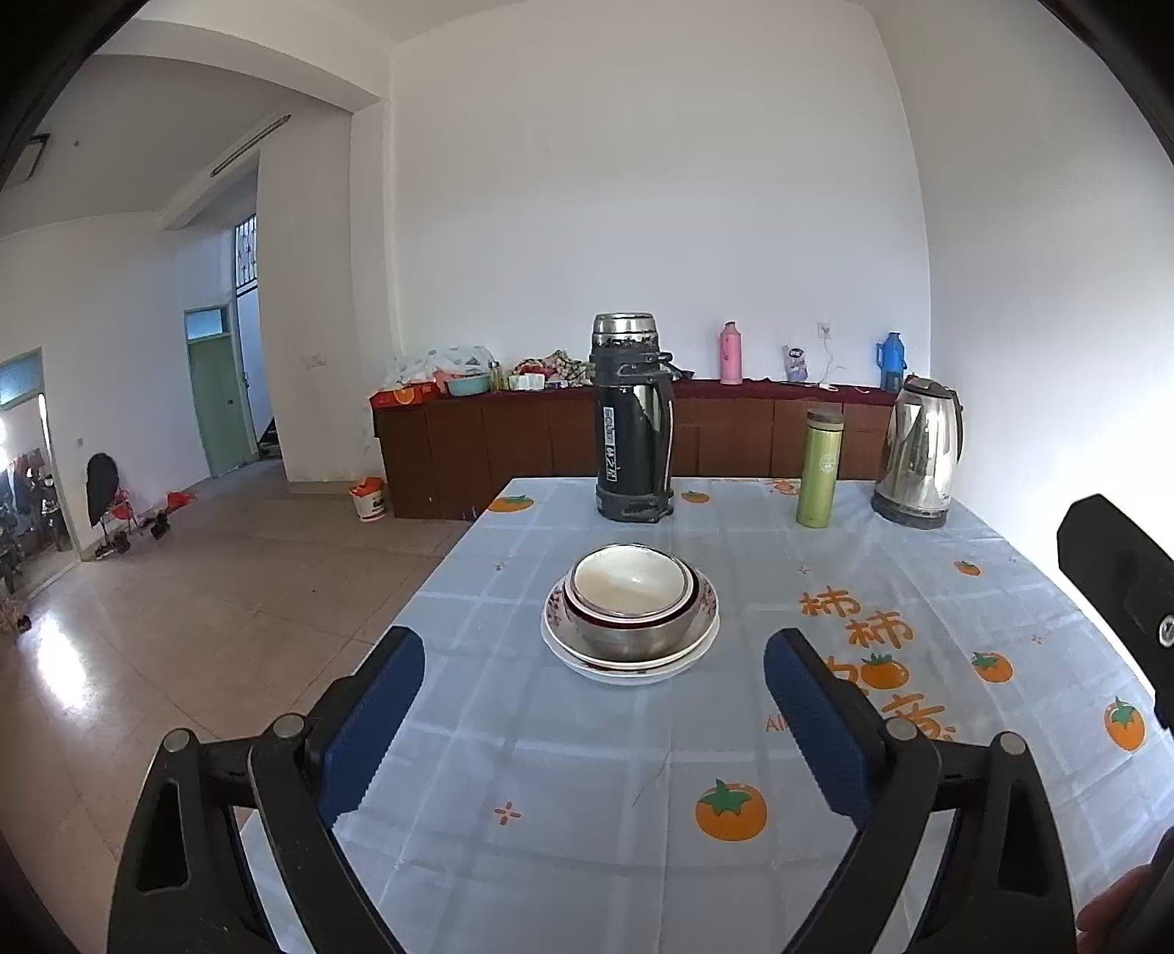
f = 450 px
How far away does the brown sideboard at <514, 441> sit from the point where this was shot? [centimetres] Depth: 257.3 centimetres.
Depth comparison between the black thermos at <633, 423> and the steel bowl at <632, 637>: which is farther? The black thermos sits farther back.
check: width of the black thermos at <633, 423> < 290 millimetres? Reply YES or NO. YES
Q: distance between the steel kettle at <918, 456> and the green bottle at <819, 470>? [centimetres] They're about 20.9 centimetres apart.
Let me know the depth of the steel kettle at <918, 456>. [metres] Looks like 0.627 metres.
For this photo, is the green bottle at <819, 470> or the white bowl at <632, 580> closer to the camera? The white bowl is closer.
